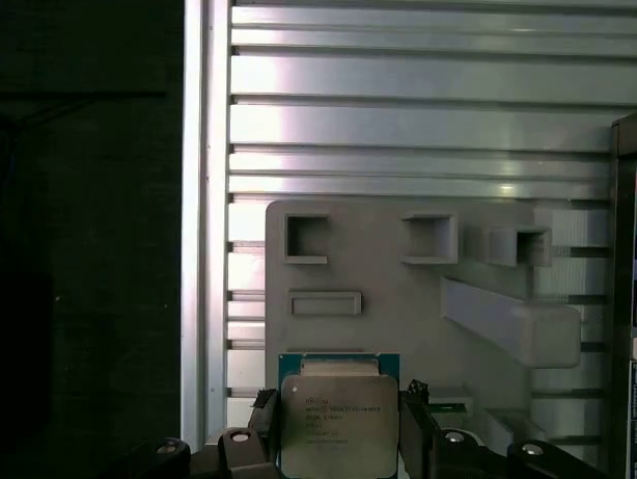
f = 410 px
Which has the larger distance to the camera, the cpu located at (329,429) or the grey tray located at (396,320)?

The grey tray.

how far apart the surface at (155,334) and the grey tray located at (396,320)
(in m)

1.001 metres.

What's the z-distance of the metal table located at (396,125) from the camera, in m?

0.337 metres.

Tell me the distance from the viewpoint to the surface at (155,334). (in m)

1.157 metres.

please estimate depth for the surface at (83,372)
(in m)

1.153 metres.

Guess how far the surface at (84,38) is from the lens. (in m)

1.147 metres.

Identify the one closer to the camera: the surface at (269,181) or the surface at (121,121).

The surface at (269,181).

